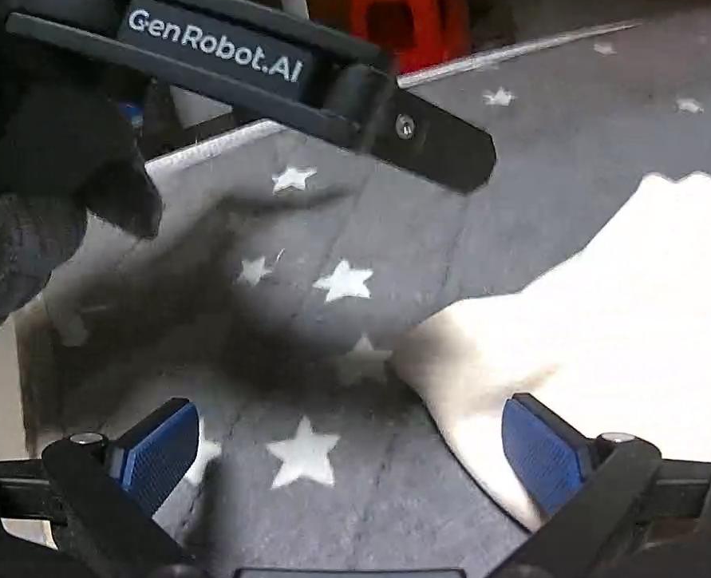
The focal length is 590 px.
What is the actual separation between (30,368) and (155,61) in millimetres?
163

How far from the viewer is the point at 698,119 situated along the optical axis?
304 millimetres

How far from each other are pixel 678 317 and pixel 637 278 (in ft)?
0.066

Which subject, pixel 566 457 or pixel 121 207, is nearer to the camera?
pixel 566 457

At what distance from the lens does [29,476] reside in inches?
3.36

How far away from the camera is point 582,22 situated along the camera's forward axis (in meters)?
2.595

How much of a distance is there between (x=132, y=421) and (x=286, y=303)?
2.87 inches

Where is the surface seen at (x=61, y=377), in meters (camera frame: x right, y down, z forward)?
(-0.113, 0.035, 0.208)

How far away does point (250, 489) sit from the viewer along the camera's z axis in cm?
16.2

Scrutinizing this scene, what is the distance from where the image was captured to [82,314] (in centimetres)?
23.7

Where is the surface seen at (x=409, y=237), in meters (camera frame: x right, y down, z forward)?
(0.023, -0.021, 0.247)

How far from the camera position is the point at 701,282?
18.5cm

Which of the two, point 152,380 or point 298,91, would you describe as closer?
point 298,91

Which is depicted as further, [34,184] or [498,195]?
[498,195]

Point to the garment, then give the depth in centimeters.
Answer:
(709, 311), 17.6 centimeters

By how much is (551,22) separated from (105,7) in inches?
119.29

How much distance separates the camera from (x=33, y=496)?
0.278 ft

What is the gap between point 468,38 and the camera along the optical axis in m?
1.981
